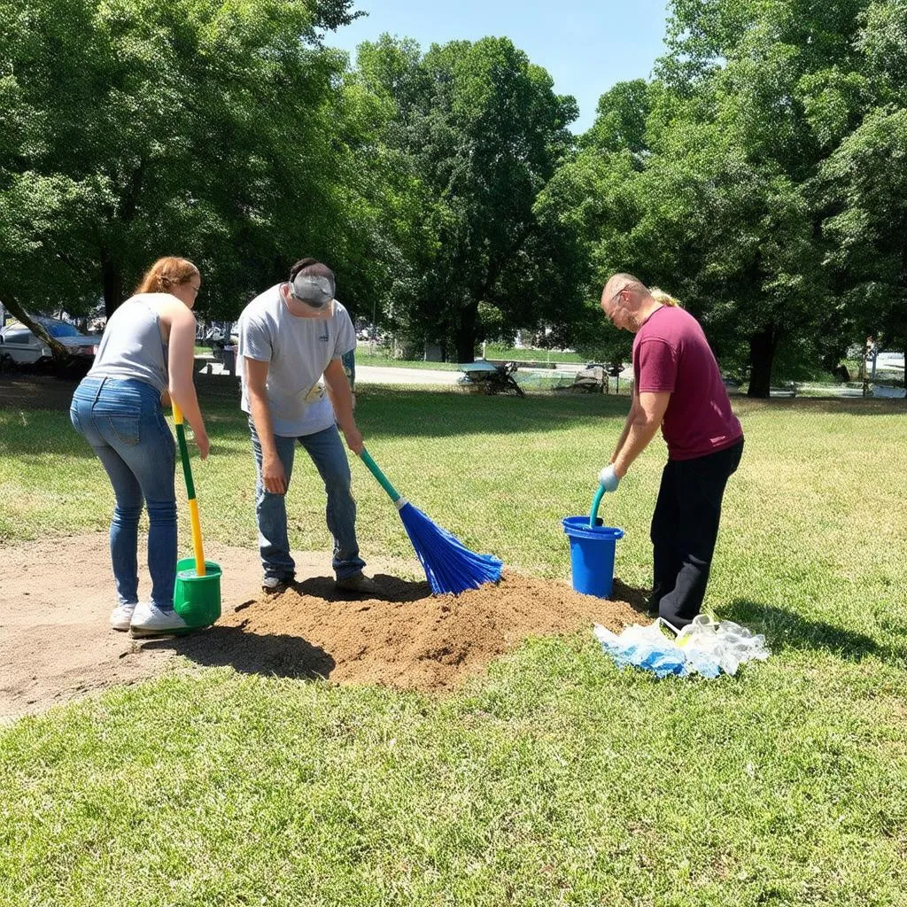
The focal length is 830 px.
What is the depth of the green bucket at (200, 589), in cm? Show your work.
Opposite edges: (193, 557), (193, 630)
Actual size ≈ 36.6 cm
Size in the image = 630 - 557 = 73 px
Depth = focal length * actual size / size in the image = 830 * 36.6 / 73 = 416.1 cm
